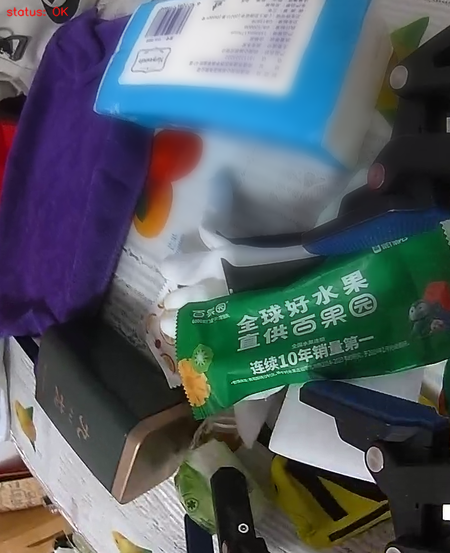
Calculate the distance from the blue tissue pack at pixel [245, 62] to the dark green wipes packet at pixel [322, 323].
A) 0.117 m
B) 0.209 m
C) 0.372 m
A

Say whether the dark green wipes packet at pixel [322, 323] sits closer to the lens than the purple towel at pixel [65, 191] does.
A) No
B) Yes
B

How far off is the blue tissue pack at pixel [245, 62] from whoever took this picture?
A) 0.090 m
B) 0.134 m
B

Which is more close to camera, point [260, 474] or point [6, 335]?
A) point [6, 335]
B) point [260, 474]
B

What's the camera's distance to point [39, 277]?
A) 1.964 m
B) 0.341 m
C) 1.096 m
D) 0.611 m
B

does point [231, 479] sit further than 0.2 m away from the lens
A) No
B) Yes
A

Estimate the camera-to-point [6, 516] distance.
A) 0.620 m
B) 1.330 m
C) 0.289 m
A

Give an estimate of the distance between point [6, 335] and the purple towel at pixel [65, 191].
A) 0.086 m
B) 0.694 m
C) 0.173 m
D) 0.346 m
C

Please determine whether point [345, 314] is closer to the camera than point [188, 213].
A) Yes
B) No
A

